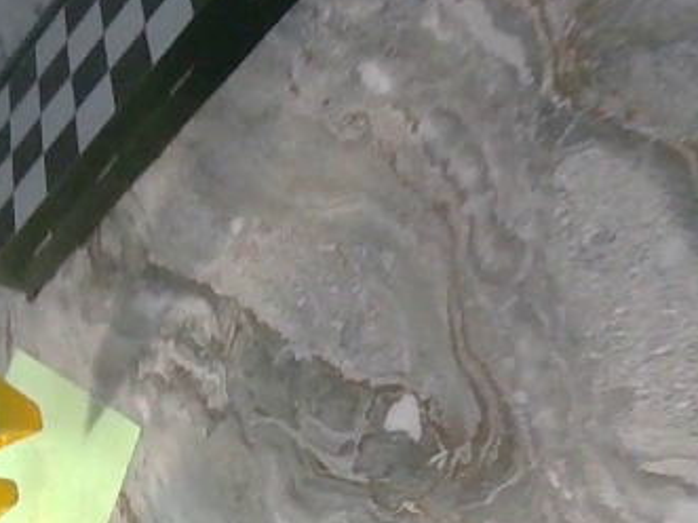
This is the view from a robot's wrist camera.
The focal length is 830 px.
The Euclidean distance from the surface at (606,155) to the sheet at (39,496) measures 16.4 inches.
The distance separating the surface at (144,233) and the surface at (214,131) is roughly 3.1 inches.
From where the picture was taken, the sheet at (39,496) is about 21.1 inches away.
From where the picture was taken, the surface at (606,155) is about 12.0 inches away.
